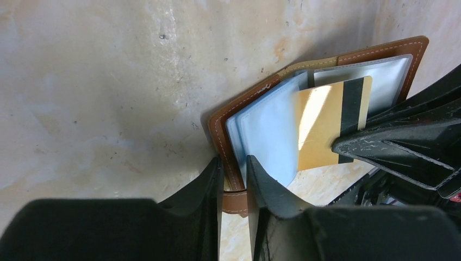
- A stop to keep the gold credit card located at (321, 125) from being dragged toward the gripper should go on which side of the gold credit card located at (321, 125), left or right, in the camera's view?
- Left
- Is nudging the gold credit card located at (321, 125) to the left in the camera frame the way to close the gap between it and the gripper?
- Yes
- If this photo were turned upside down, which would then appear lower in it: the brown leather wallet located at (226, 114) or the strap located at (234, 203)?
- The brown leather wallet
